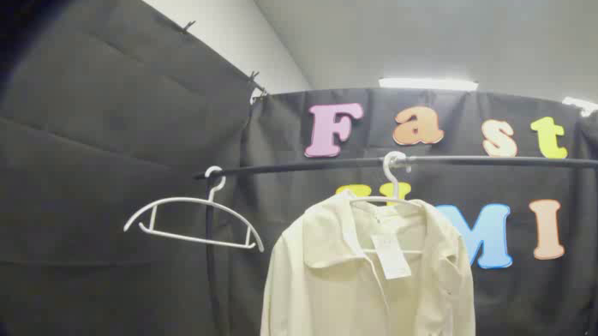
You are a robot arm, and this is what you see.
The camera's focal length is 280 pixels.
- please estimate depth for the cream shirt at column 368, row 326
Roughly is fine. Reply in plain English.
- About 13 inches.
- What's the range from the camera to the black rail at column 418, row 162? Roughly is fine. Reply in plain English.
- Depth: 18 inches.
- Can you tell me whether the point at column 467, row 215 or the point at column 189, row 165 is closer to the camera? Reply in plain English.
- The point at column 467, row 215 is nearer.
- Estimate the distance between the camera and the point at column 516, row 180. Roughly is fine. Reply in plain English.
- The point at column 516, row 180 sits about 37 inches away.
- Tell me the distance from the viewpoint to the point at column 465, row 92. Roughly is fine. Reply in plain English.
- 49 inches, roughly.
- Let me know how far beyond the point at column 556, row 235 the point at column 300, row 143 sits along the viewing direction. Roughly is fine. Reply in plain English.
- Around 24 inches, I think.
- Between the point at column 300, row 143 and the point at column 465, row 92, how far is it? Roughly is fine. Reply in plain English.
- I get 37 inches.
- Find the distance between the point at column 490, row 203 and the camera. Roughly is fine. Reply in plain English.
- Its depth is about 37 inches.
